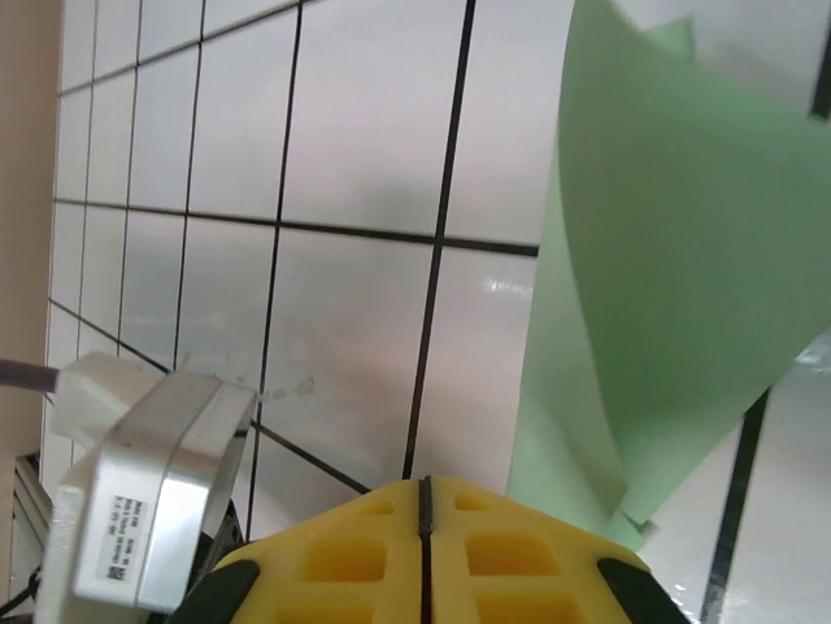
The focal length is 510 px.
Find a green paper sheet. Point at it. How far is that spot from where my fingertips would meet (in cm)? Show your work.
Where the fingertips would meet: at (426, 507), depth ≈ 9.3 cm
Green paper sheet: at (684, 291), depth ≈ 12.5 cm
Forward = object depth − fingertip depth = 12.5 − 9.3 = 3.2 cm
Right of the fingertips ≈ 6.4 cm
Down from the fingertips ≈ -4.1 cm
Distance = √(forward² + right² + down²) = √(3.2² + 6.4² + (-4.1)²) = 8.2 cm
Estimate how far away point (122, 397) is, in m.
0.131
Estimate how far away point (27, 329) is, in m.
0.598
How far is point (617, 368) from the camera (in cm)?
13.6
